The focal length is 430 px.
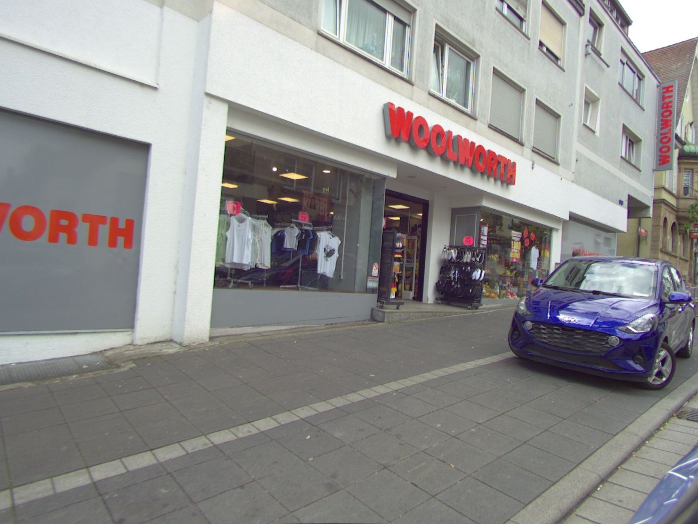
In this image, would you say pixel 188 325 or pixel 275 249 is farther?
pixel 275 249

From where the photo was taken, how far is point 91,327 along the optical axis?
17.5ft

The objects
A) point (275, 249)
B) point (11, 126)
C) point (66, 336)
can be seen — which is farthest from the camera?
point (275, 249)

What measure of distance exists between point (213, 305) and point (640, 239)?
82.1 ft

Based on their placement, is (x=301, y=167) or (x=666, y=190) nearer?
(x=301, y=167)

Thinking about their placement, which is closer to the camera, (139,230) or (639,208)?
(139,230)

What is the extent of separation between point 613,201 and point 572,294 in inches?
537

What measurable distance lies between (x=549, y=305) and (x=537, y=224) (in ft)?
31.2

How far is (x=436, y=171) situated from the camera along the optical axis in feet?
30.7

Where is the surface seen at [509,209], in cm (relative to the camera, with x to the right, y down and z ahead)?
(433, -137, 1189)

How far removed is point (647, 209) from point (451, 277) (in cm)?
1486

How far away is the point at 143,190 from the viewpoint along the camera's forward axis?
5732mm

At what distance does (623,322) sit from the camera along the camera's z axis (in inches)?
196

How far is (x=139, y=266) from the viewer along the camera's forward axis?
575 centimetres

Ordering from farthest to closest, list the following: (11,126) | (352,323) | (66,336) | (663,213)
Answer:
(663,213) → (352,323) → (66,336) → (11,126)

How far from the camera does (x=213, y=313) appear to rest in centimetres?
628

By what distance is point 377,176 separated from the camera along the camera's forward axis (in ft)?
29.0

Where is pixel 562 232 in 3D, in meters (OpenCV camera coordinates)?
(7.04, -0.92, 14.53)

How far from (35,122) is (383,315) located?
6.09 meters

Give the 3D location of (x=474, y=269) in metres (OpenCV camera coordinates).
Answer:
(3.13, 0.17, 10.96)

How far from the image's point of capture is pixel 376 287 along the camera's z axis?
28.9 feet

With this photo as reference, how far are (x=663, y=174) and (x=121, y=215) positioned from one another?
26650 millimetres

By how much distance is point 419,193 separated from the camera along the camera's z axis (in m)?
11.1
